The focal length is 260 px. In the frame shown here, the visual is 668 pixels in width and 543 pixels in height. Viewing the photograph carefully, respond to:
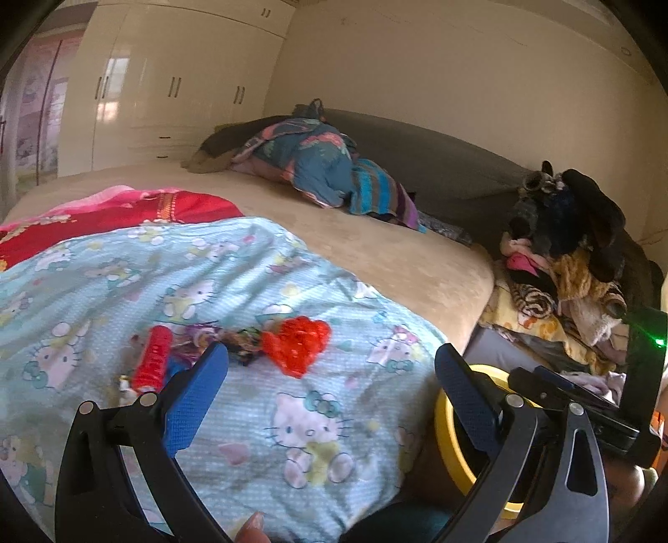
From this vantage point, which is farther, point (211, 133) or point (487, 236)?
point (211, 133)

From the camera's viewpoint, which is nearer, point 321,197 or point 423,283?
point 423,283

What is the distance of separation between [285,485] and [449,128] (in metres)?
2.018

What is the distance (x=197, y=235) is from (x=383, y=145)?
1549 mm

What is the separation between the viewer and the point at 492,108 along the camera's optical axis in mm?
1246

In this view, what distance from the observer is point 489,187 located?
1261 millimetres

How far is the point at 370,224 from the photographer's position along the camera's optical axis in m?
1.055

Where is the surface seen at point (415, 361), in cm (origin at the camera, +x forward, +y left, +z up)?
(36.3, -12.7, -13.2)

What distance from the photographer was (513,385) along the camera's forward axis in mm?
144

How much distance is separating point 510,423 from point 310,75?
2953 millimetres

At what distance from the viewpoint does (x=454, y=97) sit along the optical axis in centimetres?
138.9

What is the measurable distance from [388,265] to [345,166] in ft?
1.968

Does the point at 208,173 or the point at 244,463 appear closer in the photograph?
the point at 244,463

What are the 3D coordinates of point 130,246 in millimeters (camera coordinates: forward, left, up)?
(395, 403, 57)

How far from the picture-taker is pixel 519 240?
85.4cm

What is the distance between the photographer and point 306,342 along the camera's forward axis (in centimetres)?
30.3

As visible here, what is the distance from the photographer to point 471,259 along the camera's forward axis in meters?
1.029

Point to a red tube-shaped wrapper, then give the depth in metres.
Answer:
(153, 364), 0.201 metres

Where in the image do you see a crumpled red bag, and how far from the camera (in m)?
[299, 345], 0.289 m

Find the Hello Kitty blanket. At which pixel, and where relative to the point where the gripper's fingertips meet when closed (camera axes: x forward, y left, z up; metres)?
(317, 418), offset (0.123, 0.015, -0.124)
